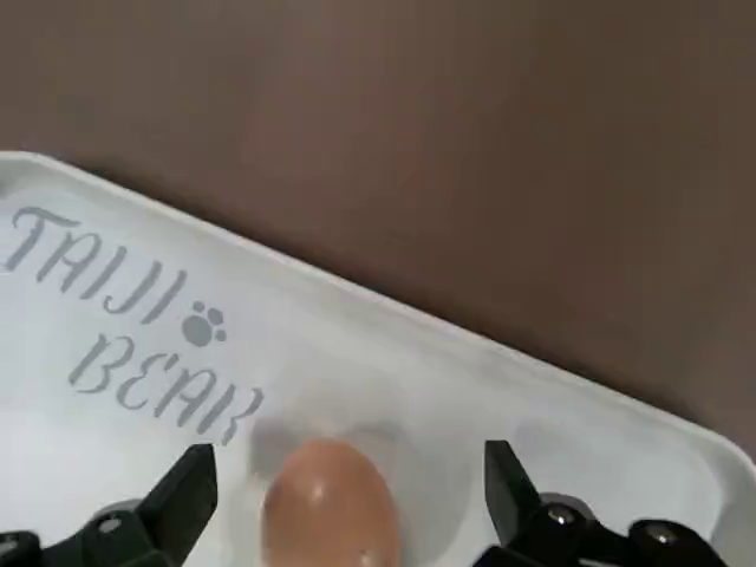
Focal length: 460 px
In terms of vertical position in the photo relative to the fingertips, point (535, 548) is further down.
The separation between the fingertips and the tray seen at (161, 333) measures 0.079 meters.
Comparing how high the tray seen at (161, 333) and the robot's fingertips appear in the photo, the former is higher.
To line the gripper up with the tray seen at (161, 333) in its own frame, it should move 0.069 meters left and 0.037 meters up.
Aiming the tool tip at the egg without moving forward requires 0.006 meters left and 0.011 meters down.
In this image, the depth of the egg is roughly 0.135 meters.
